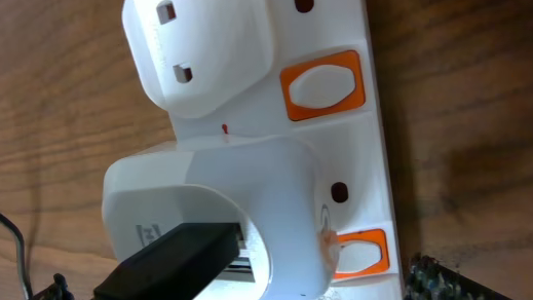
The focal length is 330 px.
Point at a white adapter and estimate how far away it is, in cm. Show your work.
Position in the image: (254, 61)
Edge pixels: (105, 179), (387, 179)
Size in the image = 387 - 105 = 282 px
True size ≈ 8.4 cm
Distance = focal length · true size / size in the image = 330 · 8.4 / 282 = 9.8 cm
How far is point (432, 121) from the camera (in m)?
0.102
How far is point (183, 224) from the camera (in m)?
0.082
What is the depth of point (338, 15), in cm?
8.7
